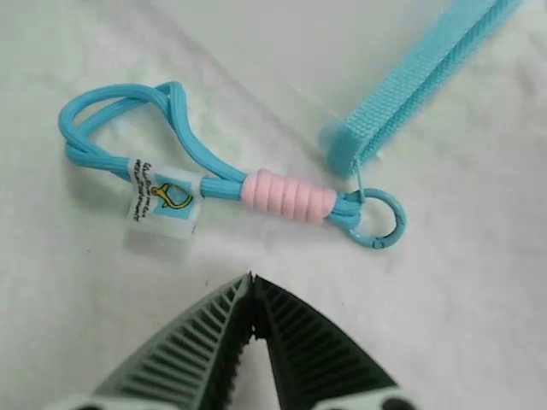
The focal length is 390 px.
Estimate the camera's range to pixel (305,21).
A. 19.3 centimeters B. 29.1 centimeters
A
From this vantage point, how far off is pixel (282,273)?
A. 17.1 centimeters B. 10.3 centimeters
A
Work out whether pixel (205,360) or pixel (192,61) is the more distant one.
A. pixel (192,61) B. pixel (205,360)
A
